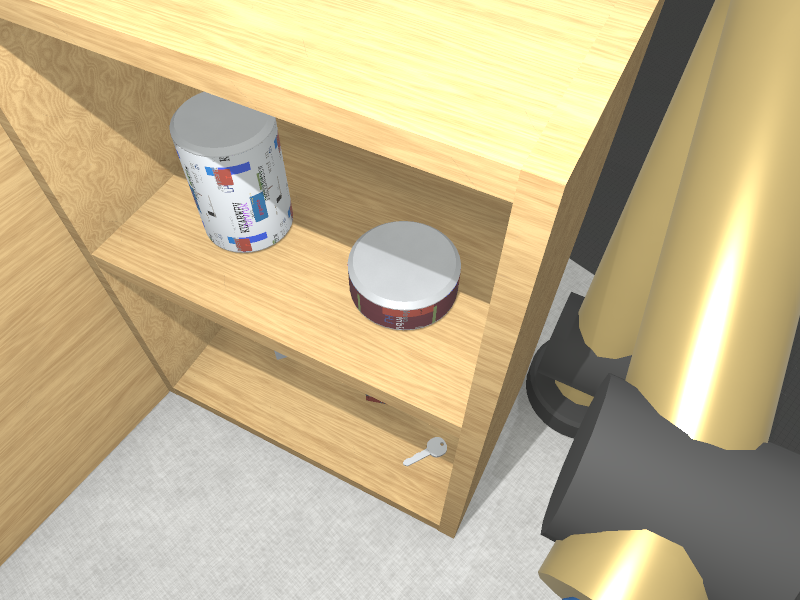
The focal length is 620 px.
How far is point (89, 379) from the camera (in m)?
0.587
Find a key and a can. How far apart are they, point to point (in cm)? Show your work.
Key: pixel (430, 450), depth ≈ 65.6 cm
Can: pixel (233, 171), depth ≈ 43.5 cm
Offset across the image ≈ 29.0 cm
Depth offset = 65.6 - 43.5 = 22.1 cm
Straight-line distance = √(offset across the image² + depth offset²) = √(29.0² + 22.1²) = 36.5 cm
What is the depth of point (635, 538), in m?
0.280
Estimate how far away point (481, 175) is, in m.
0.243
